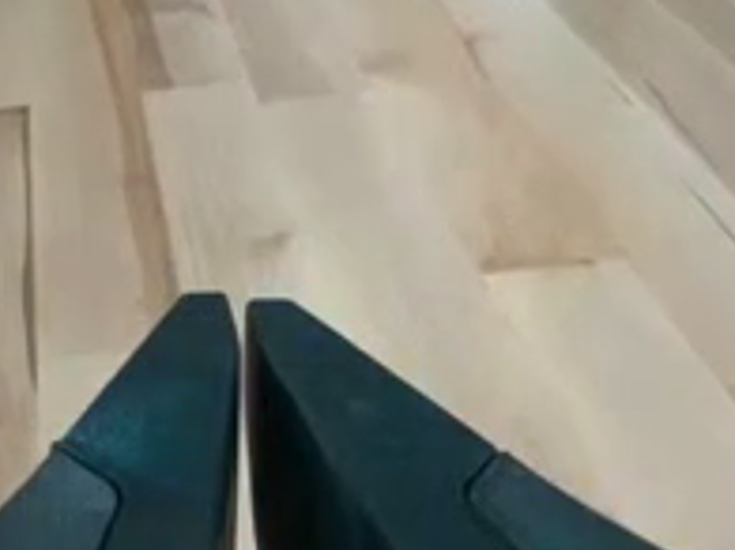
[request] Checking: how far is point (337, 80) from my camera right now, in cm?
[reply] About 47.3 cm
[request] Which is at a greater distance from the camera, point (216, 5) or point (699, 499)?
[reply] Point (216, 5)
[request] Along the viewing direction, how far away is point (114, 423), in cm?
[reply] About 7.9 cm
